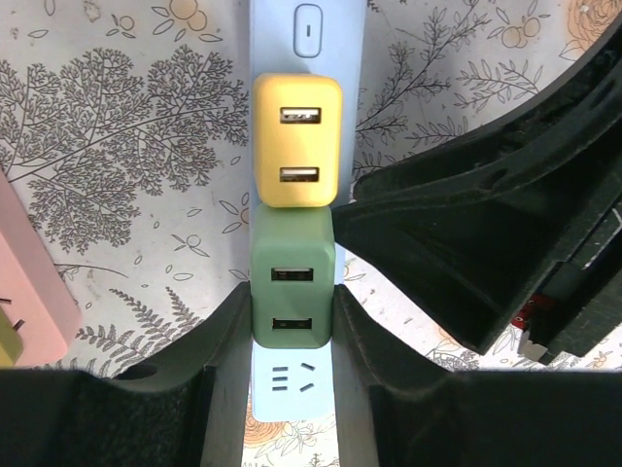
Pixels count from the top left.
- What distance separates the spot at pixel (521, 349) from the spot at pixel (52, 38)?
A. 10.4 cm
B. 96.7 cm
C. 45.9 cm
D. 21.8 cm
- D.
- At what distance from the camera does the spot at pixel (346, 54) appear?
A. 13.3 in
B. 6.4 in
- B.
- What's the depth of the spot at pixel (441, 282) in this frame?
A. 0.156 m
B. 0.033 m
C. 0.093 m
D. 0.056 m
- A.
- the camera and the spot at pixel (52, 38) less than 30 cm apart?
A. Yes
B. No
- A.
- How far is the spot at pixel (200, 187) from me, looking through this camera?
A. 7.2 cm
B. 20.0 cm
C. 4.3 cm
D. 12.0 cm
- B.
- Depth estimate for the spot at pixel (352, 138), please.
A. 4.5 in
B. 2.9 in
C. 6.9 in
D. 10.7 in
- C.
